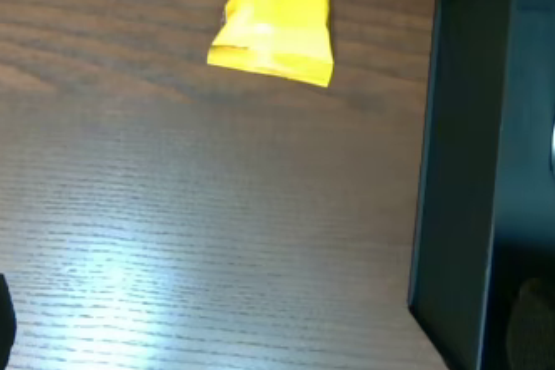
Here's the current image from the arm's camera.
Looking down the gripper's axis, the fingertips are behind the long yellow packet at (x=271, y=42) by 194 millimetres.
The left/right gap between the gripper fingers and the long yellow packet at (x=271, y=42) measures 7 millimetres to the right.
